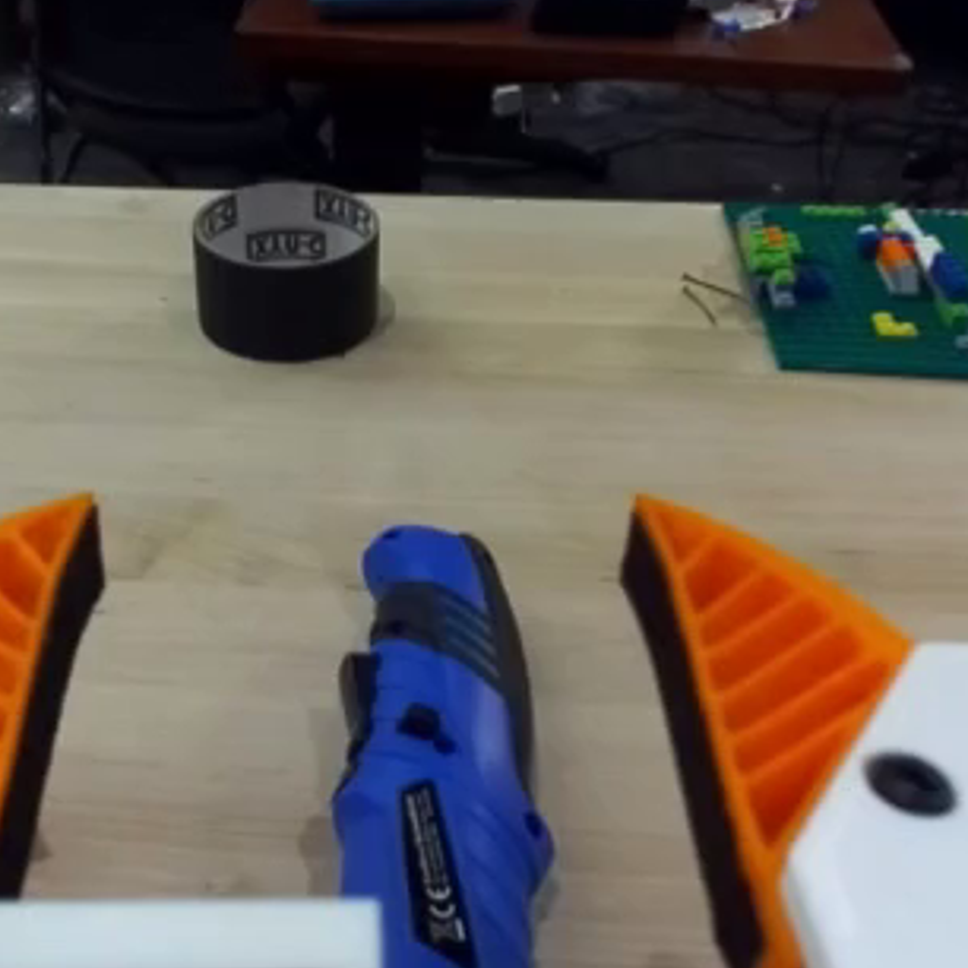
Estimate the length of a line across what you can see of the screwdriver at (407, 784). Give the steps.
True size ≈ 5.1 cm
Edges: (336, 784), (533, 784)
Size in the image = 533 - 336 = 197 px
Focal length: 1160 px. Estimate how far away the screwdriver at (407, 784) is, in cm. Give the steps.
Depth = focal length * true size / size in the image = 1160 * 5.1 / 197 = 30.0 cm
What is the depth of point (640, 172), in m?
2.71
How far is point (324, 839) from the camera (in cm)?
32.5
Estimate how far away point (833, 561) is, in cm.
41.6
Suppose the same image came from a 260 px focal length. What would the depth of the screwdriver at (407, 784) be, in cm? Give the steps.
Depth = focal length * true size / size in the image = 260 * 5.1 / 197 = 6.7 cm
